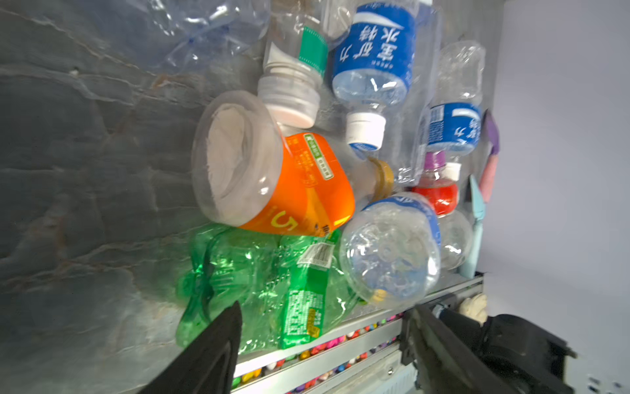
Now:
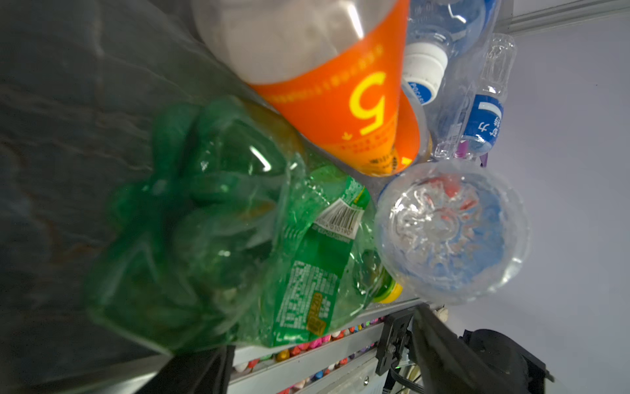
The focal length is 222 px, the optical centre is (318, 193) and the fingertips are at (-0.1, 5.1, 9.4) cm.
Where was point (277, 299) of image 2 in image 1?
[282, 318]
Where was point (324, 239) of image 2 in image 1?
[309, 271]
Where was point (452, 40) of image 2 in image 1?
[384, 102]
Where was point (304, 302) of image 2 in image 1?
[302, 316]
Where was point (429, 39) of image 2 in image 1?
[363, 109]
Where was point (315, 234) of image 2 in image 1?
[302, 269]
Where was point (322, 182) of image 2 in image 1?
[291, 244]
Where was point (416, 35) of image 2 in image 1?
[352, 107]
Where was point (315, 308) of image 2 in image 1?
[311, 319]
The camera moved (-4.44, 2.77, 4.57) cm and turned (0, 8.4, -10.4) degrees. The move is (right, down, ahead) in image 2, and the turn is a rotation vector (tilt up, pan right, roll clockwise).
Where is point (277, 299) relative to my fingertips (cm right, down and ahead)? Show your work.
In image 1: (282, 318)
Lens distortion: small
Corrected for the turn = (282, 318) rotated by (0, -8.4, 10.4) degrees = (224, 311)
Parallax in x = 224 - 277 = -53 px
Pixels from centre = 224 - 318 = -94 px
Depth = (focal length * move right - pixels from centre * move ahead) / parallax = (222 * (-4.44) - (-94) * 4.57) / (-53) = (-985.68 - (-429.58)) / (-53) = -556.1 / (-53) = 10.5 cm
Right of the camera: about -2.0 cm
Down from the camera: about 4.7 cm
From the fingertips = (right, down, depth) - fingertips = (-2.0, 4.7, 10.5) - (-0.1, 5.1, 9.4) = (-1.9, -0.4, 1.1) cm
If I closed now, would that point be between the fingertips? maybe
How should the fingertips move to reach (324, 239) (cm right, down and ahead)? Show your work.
In image 1: (309, 271)
Lens distortion: small
Corrected for the turn = (309, 271) rotated by (0, -8.4, 10.4) degrees = (262, 267)
Parallax in x = 262 - 324 = -62 px
Pixels from centre = 262 - 318 = -56 px
Depth = (focal length * move right - pixels from centre * move ahead) / parallax = (222 * (-4.44) - (-56) * 4.57) / (-62) = (-985.68 - (-255.92)) / (-62) = -729.76 / (-62) = 11.8 cm
Right of the camera = (x - centre x) * depth / focal length = (324 - 318) * 11.8 / 222 = 0.3 cm
Down from the camera = (y - centre y) * depth / focal length = (239 - 193) * 11.8 / 222 = 2.4 cm
From the fingertips = (right, down, depth) - fingertips = (0.3, 2.4, 11.8) - (-0.1, 5.1, 9.4) = (0.4, -2.7, 2.4) cm
If I closed now, would that point be between the fingertips? no
